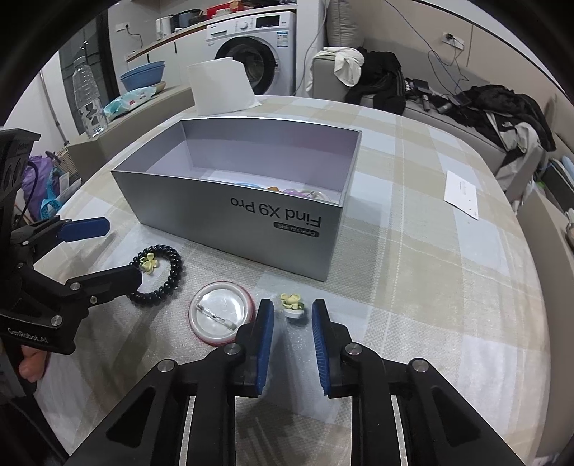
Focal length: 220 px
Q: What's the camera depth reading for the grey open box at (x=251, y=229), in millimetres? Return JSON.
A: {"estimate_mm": 123}
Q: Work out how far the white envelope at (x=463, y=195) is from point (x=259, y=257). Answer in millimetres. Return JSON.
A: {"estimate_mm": 250}
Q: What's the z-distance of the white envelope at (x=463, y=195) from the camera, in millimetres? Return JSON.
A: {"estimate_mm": 208}
